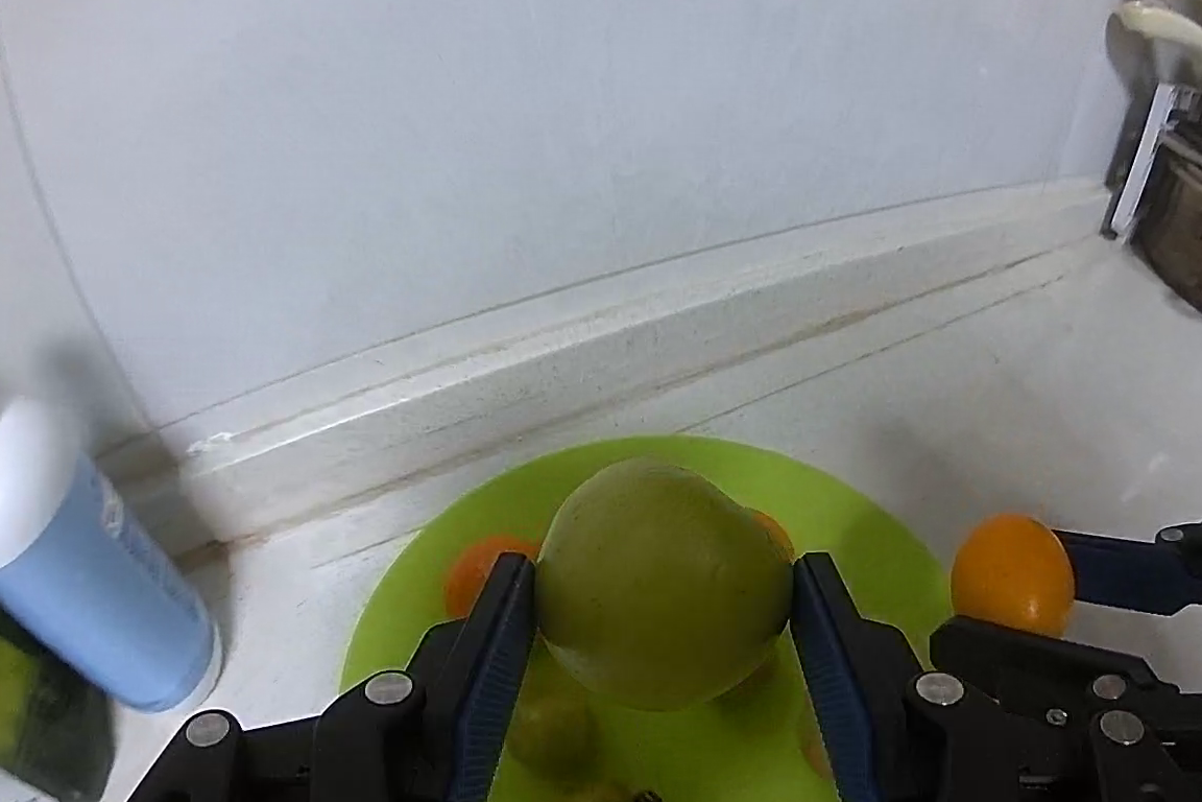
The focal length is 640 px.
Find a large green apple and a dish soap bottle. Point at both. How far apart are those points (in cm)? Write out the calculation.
Large green apple: pixel (660, 582), depth ≈ 9.8 cm
Dish soap bottle: pixel (127, 610), depth ≈ 14.4 cm
Gap across the image ≈ 17.5 cm
Depth gap = 14.4 - 9.8 = 4.6 cm
Total distance = √(gap across the image² + depth gap²) = √(17.5² + 4.6²) = 18.1 cm
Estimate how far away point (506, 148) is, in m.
0.220
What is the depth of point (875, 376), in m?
0.336
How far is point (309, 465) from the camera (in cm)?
24.2
